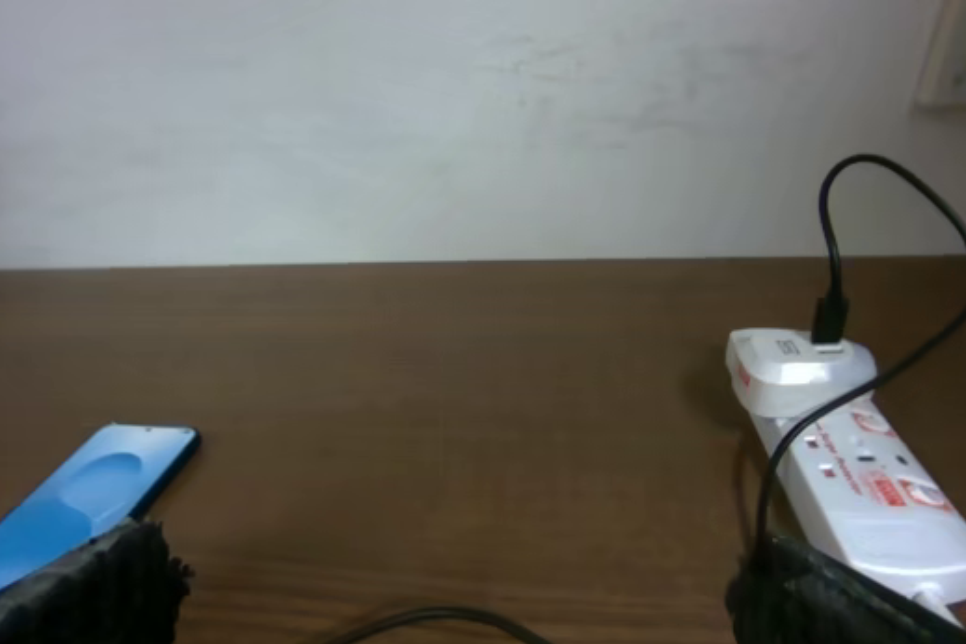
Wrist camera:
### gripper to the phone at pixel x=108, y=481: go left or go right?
Left.

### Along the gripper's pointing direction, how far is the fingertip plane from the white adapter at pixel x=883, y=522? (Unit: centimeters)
14.3 centimeters.

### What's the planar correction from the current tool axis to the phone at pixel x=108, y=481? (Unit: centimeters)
20.9 centimeters left; 15.5 centimeters down.

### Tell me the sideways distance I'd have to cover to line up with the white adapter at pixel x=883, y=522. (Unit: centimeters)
19.2 centimeters right.

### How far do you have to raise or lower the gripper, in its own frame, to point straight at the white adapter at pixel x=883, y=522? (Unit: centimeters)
12.1 centimeters down.

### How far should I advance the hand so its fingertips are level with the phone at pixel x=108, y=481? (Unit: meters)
0.212 meters.

